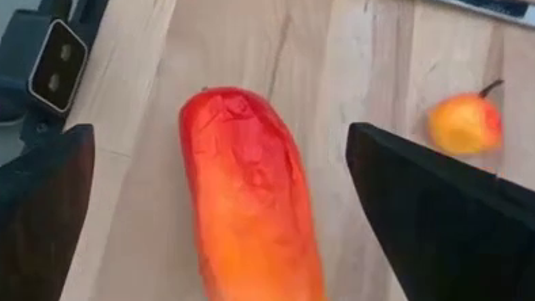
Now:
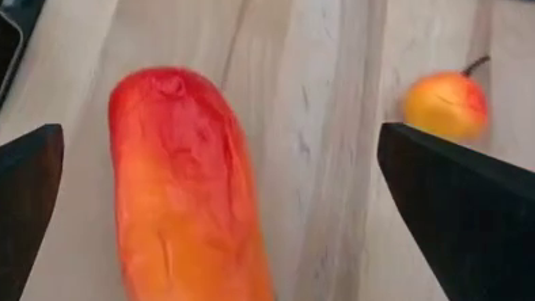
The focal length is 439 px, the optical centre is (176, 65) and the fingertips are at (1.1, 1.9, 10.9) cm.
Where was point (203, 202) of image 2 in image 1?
[270, 207]
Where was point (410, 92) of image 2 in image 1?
[435, 112]
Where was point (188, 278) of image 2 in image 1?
[260, 270]
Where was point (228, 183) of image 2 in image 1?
[290, 191]
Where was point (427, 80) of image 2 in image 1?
[450, 102]
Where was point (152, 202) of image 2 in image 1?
[228, 207]
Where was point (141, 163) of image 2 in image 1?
[217, 173]
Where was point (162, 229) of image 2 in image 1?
[237, 230]
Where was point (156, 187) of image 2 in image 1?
[231, 194]
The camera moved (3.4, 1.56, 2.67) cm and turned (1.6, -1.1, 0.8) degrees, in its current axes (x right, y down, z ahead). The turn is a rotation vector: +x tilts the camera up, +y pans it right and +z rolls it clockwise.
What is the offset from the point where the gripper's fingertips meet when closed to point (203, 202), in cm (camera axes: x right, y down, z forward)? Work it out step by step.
Match in image 1: (270, 207)
Lens distortion: small
Corrected for the turn = (270, 207) rotated by (-1.6, 1.1, -0.8) degrees = (282, 220)
Shift in x = 282 − 203 = 79 px
Pixels from centre = 282 − 176 = 106 px
Depth = (focal length × move right − pixels from centre × move ahead) ÷ shift = (439 × 3.4 − 106 × 2.67) ÷ 79 = (1492.6 − 283.02) ÷ 79 = 1209.58 ÷ 79 = 15.3 cm
Right of the camera = (x − centre x) × depth ÷ focal length = (203 − 176) × 15.3 ÷ 439 = 0.9 cm
Down from the camera = (y − centre y) × depth ÷ focal length = (202 − 65) × 15.3 ÷ 439 = 4.8 cm
From the fingertips = (right, down, depth) − fingertips = (0.9, 4.8, 15.3) − (1.1, 1.9, 10.9) = (-0.2, 2.9, 4.4) cm
Between the fingers? no
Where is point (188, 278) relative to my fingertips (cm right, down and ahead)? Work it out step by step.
Match in image 1: (260, 270)
Lens distortion: small
Corrected for the turn = (260, 270) rotated by (-1.6, 1.1, -0.8) degrees = (273, 285)
Shift in x = 273 − 188 = 85 px
Pixels from centre = 273 − 176 = 97 px
Depth = (focal length × move right − pixels from centre × move ahead) ÷ shift = (439 × 3.4 − 97 × 2.67) ÷ 85 = (1492.6 − 258.99) ÷ 85 = 1233.61 ÷ 85 = 14.5 cm
Right of the camera = (x − centre x) × depth ÷ focal length = (188 − 176) × 14.5 ÷ 439 = 0.4 cm
Down from the camera = (y − centre y) × depth ÷ focal length = (278 − 65) × 14.5 ÷ 439 = 7.0 cm
From the fingertips = (right, down, depth) − fingertips = (0.4, 7.0, 14.5) − (1.1, 1.9, 10.9) = (-0.7, 5.1, 3.6) cm
Between the fingers? no
